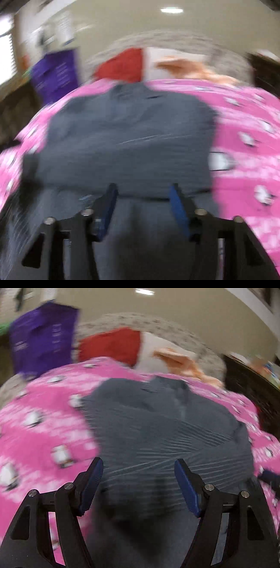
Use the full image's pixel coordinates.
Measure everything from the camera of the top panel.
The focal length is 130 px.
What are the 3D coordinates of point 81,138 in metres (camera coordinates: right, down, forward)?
(-0.121, -0.006, 0.256)

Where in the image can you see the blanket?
(265, 155)

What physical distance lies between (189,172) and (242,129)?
0.21 meters

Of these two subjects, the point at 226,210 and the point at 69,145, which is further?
the point at 69,145

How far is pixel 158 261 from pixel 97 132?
0.24 metres

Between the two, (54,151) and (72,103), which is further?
(72,103)

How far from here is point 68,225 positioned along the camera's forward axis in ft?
0.20

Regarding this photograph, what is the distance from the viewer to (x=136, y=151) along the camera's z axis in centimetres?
20.6

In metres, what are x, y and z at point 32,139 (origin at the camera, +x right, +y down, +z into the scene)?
(-0.364, -0.011, 0.345)

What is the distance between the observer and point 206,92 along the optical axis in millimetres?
353

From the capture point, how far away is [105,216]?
6.9cm

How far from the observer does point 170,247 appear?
102mm

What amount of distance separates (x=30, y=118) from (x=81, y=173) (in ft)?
8.91

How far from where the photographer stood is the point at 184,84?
420 mm

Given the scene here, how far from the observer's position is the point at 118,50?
2.963 ft

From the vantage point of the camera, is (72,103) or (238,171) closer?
(238,171)

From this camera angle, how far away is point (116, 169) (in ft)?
0.62

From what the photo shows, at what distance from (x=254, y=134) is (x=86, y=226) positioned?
359 mm
